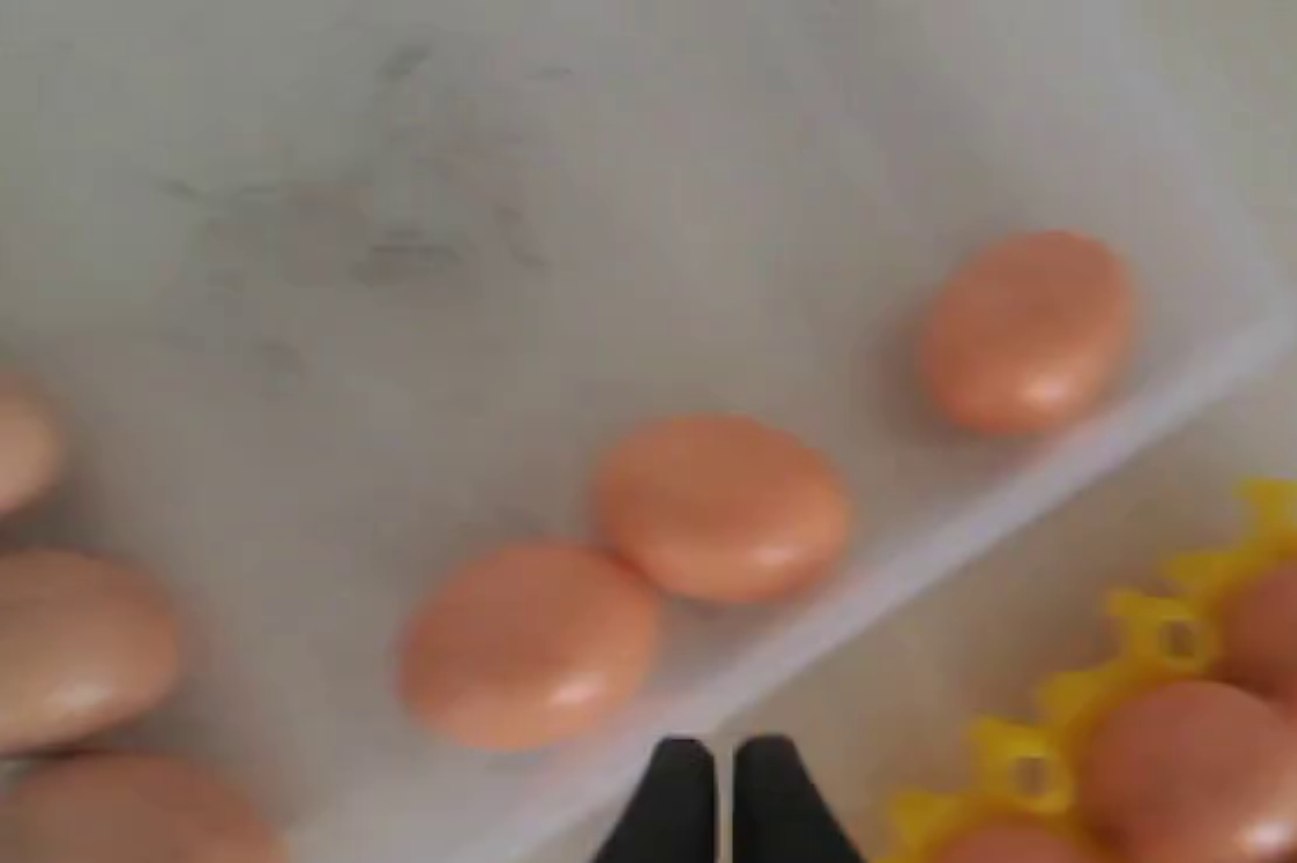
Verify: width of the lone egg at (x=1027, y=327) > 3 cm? yes
